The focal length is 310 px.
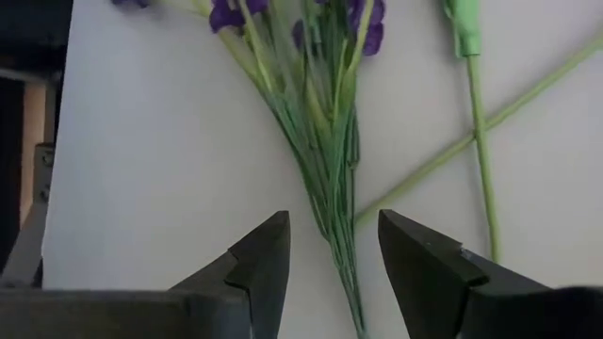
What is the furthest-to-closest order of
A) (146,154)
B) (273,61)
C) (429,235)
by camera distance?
1. (146,154)
2. (273,61)
3. (429,235)

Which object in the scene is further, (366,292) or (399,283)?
(366,292)

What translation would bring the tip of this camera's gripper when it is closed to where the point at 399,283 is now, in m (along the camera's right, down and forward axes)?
(0.018, 0.013, -0.021)

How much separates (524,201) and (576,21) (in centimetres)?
9.9

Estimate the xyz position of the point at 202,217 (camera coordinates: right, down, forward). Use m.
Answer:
(-0.063, 0.027, 0.187)

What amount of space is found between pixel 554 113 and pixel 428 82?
73 millimetres

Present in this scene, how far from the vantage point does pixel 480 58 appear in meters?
0.17

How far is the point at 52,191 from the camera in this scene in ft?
0.60

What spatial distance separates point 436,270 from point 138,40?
18.8cm

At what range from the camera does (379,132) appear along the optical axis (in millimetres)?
174

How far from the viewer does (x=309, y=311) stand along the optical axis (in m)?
0.19

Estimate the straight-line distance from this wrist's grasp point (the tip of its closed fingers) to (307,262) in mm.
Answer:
88

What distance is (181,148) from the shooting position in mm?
181

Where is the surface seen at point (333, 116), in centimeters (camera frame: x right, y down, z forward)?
(1.5, -2.9, 15.9)

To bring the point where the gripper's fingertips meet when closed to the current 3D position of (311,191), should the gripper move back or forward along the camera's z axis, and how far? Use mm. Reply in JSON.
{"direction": "forward", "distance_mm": 64}

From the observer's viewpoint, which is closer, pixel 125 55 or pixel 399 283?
pixel 399 283

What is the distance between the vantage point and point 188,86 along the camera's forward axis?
17.6cm

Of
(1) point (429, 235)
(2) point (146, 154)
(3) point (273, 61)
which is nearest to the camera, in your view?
(1) point (429, 235)

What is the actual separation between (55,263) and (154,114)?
0.11 meters

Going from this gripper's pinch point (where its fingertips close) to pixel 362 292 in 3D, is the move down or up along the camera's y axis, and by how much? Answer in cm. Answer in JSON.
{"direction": "down", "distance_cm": 5.6}

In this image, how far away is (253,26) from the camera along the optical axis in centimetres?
15.8

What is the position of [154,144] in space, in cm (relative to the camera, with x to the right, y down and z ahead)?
(-9.0, -1.7, 18.2)

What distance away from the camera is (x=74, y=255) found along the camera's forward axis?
19.0cm

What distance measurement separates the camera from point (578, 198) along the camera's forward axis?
0.569 feet

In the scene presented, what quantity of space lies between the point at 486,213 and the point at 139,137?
0.21m

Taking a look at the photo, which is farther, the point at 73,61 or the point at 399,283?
the point at 73,61

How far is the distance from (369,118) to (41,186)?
198mm
